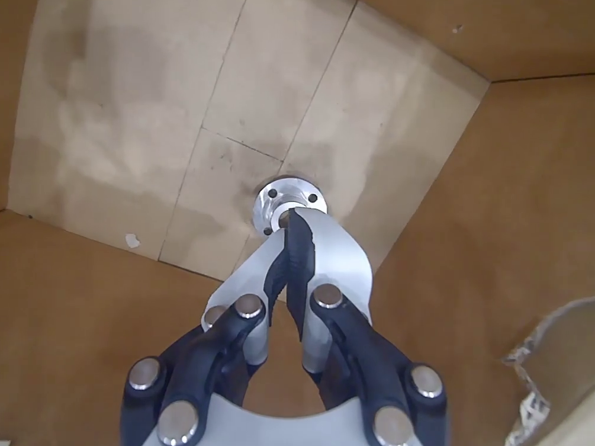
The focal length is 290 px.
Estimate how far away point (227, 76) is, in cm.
17.8
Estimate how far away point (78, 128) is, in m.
0.180
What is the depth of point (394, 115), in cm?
20.0
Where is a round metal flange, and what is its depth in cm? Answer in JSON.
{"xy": [282, 195], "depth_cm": 19.9}
